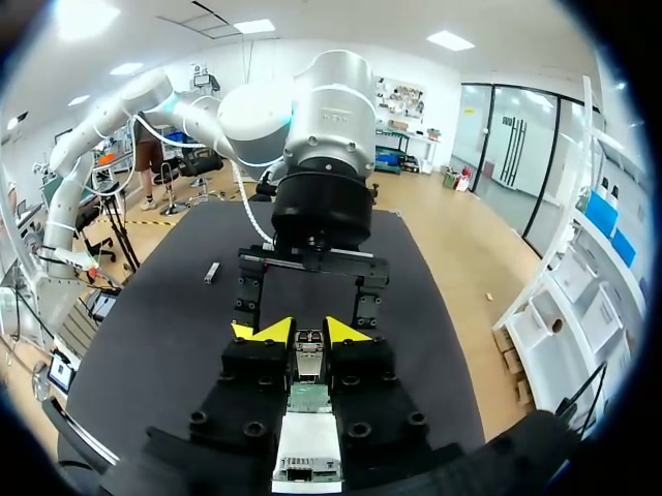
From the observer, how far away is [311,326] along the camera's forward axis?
1.086 ft

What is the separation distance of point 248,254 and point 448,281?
1.666m

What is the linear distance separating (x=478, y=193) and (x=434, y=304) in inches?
159.49

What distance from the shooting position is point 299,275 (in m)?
0.421

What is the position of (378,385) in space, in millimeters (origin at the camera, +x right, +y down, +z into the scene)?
(22, 53, 65)

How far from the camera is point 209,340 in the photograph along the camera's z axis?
0.286 metres

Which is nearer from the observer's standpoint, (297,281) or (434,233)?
(297,281)

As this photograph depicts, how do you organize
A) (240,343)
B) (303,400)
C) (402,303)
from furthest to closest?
(402,303)
(303,400)
(240,343)

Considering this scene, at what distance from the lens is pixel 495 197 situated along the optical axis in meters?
2.740

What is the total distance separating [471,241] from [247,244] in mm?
2263

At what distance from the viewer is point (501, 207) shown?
103.03 inches

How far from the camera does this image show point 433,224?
6.936 ft

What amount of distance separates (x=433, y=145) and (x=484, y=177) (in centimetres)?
118.8

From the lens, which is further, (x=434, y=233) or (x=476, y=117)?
(x=476, y=117)

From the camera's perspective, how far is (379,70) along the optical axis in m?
2.822

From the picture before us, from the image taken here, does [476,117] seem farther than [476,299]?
Yes

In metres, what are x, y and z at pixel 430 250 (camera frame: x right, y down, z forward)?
(0.995, 0.082, 1.743)

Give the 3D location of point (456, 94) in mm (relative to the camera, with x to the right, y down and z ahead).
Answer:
(2745, -2906, 2919)

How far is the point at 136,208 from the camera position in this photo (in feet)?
7.313

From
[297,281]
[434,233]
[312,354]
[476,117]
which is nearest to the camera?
[312,354]

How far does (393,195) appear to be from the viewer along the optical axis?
104.23 inches

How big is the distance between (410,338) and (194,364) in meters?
0.338

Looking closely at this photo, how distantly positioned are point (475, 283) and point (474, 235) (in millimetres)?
881
